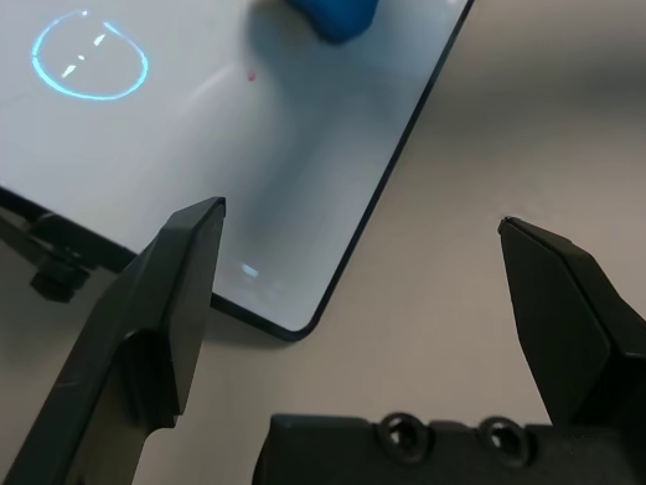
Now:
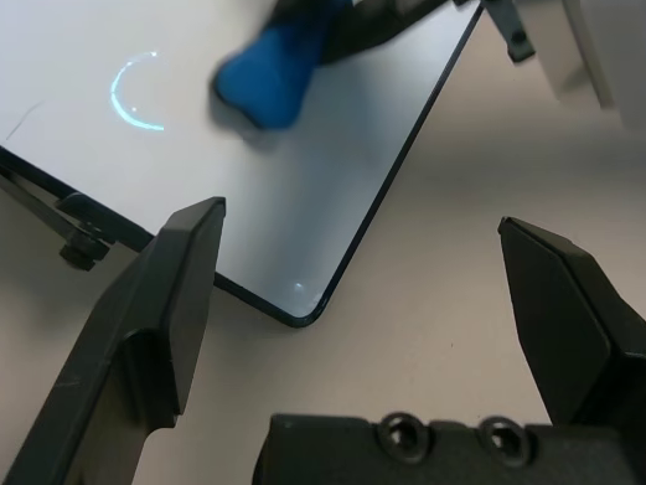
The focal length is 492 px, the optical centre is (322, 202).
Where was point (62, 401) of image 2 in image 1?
on the gripper
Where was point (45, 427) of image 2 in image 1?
on the gripper
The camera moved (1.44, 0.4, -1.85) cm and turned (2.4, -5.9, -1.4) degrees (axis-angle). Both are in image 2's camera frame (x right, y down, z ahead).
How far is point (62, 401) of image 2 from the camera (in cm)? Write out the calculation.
Match in image 1: it moves with the camera, so can't triangulate
Depth by eye ~ 6.5 cm
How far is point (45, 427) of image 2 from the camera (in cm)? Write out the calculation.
Match in image 1: it moves with the camera, so can't triangulate
Depth by eye ~ 6.2 cm
